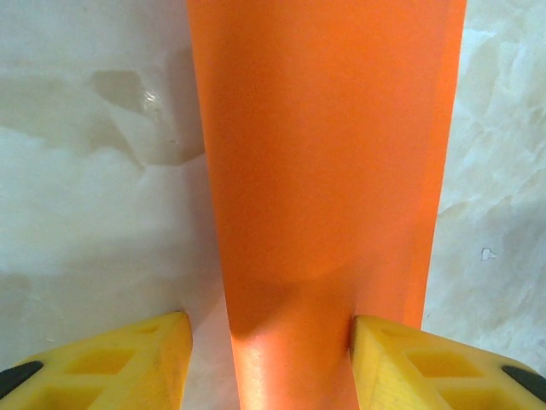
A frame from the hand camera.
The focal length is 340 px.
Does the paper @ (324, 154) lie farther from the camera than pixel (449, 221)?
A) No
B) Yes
A) No
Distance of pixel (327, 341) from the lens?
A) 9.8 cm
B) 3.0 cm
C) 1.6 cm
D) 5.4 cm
A) 9.8 cm
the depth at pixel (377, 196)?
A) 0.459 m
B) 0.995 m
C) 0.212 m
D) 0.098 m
D) 0.098 m
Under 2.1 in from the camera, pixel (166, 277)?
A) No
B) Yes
A) No
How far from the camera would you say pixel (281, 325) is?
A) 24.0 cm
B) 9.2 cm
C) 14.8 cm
B) 9.2 cm
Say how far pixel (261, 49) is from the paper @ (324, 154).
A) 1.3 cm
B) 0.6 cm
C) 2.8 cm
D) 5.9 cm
C) 2.8 cm
